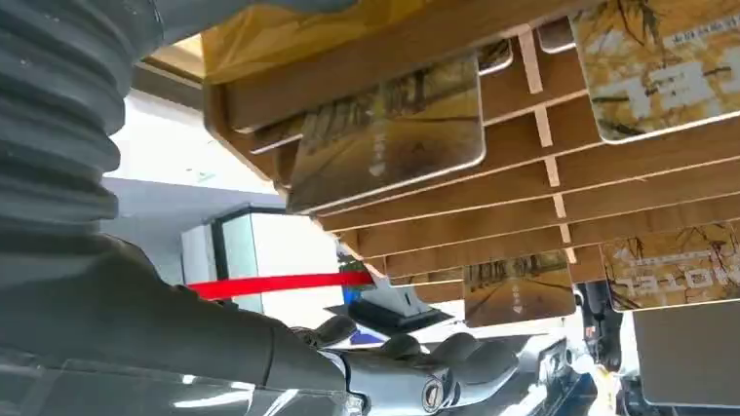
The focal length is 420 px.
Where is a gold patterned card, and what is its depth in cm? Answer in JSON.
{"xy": [677, 268], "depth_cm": 18.4}
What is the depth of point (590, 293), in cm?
203.7
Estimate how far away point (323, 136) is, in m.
0.12
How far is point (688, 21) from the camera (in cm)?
8.9
